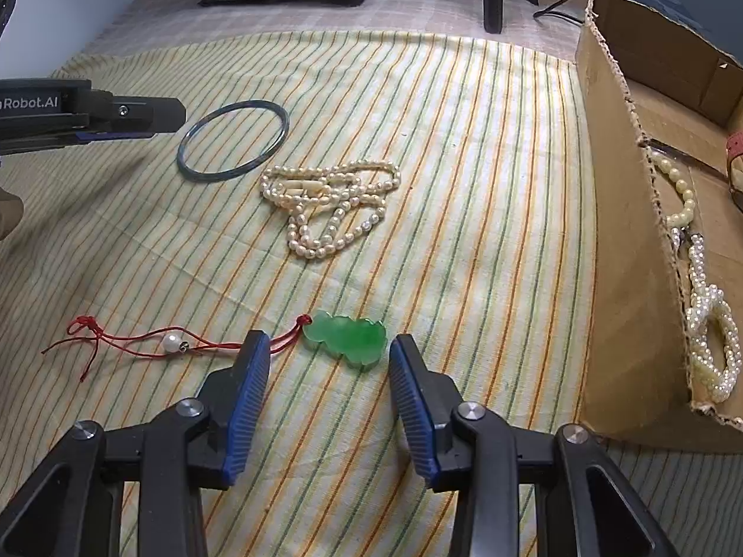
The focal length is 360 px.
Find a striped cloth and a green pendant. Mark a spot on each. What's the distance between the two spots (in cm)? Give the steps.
Striped cloth: at (480, 256), depth ~ 13.9 cm
Green pendant: at (358, 341), depth ~ 13.0 cm
Difference across the image ~ 6.0 cm
Depth difference = 13.9 - 13.0 = 0.9 cm
Distance = sqrt(difference across the image**2 + depth difference**2) = sqrt(6.0**2 + 0.9**2) = 6.1 cm
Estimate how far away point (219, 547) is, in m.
0.097
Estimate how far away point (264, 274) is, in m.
0.152
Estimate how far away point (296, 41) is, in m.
0.255
